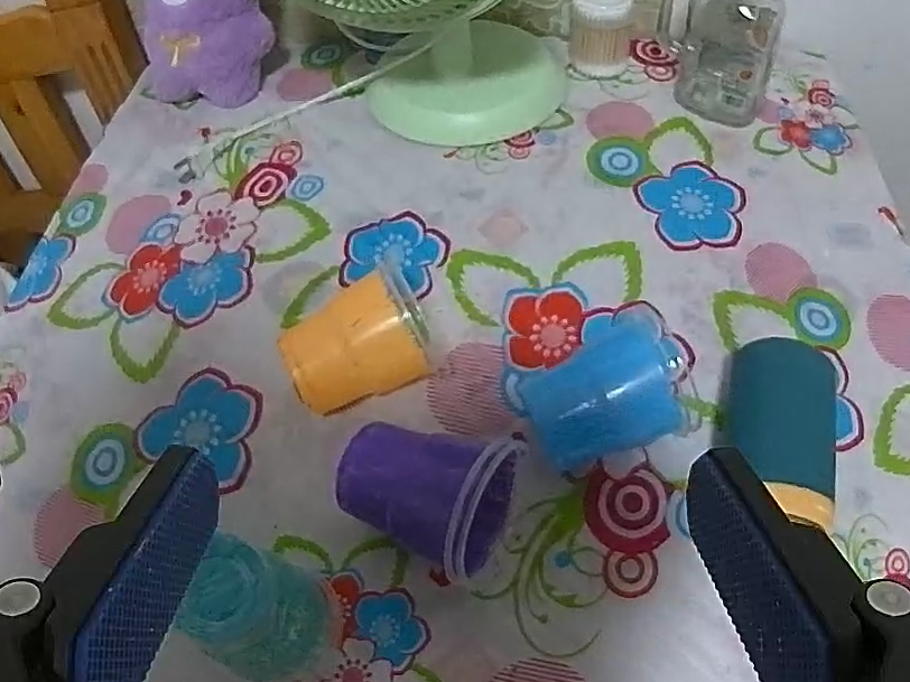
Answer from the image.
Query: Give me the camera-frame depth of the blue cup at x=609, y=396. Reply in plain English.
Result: Seen from the camera, the blue cup at x=609, y=396 lies at a depth of 33.9 cm.
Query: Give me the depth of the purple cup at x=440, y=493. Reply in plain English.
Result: Seen from the camera, the purple cup at x=440, y=493 lies at a depth of 30.3 cm.
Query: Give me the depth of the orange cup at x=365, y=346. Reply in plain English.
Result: Seen from the camera, the orange cup at x=365, y=346 lies at a depth of 37.4 cm.
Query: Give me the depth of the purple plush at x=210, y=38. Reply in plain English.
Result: Seen from the camera, the purple plush at x=210, y=38 lies at a depth of 57.7 cm.
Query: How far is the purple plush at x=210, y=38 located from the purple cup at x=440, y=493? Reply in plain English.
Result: Measured point to point, the purple plush at x=210, y=38 and the purple cup at x=440, y=493 are 46.8 cm apart.
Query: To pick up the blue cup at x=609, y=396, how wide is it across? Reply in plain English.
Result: The blue cup at x=609, y=396 is approximately 7.9 cm in width.
